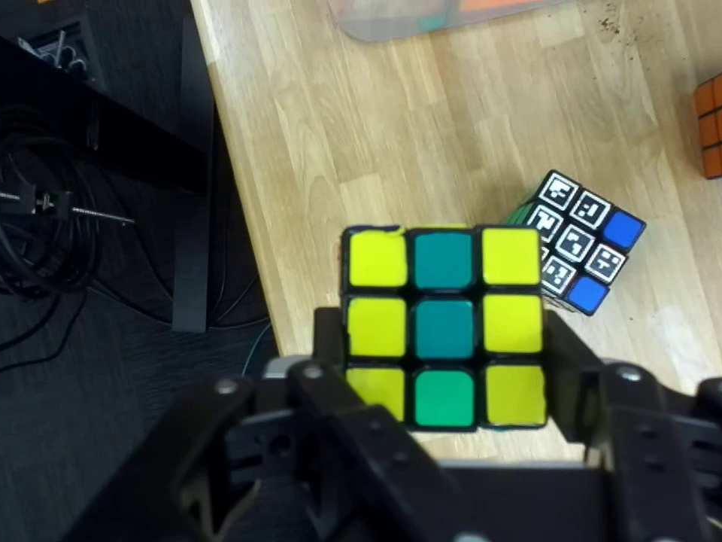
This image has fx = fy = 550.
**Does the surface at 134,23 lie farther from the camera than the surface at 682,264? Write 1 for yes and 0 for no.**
1

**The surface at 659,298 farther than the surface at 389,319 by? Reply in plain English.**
Something like 19.0cm.

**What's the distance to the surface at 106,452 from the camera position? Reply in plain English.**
It's 113.1cm away.

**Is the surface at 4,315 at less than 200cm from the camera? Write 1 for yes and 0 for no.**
1

